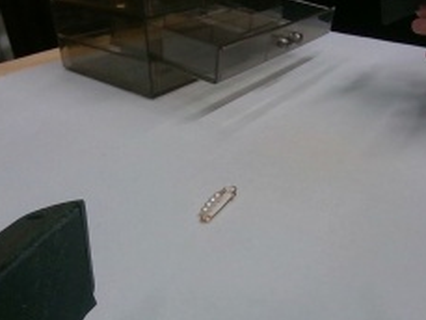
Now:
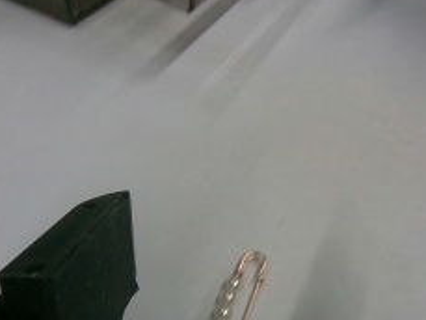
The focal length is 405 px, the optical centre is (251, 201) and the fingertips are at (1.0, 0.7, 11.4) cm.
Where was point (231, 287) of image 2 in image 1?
[214, 197]
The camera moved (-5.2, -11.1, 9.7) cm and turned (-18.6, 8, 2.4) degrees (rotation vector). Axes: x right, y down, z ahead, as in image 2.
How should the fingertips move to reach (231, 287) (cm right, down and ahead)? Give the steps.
Match in image 1: (214, 197)
Lens distortion: small
With the camera's turn undone = (214, 197) rotated by (18.6, -8, -2.4) degrees = (148, 61)
Disparity in y = 61 − 287 = -226 px
Pixels from centre = 61 − 201 = -140 px
Depth = (focal length × move down − pixels from centre × move ahead) / disparity = (405 × (-11.1) − (-140) × 9.7) / (-226) = (-4495.5 − (-1358)) / (-226) = -3137.5 / (-226) = 13.9 cm
Right of the camera = (x − centre x) × depth / focal length = (231 − 251) × 13.9 / 405 = -0.7 cm
Down from the camera = (y − centre y) × depth / focal length = (287 − 201) × 13.9 / 405 = 3.0 cm
From the fingertips = (right, down, depth) − fingertips = (-0.7, 3.0, 13.9) − (1.0, 0.7, 11.4) = (-1.7, 2.3, 2.5) cm
Is that point where the fingertips would close? no
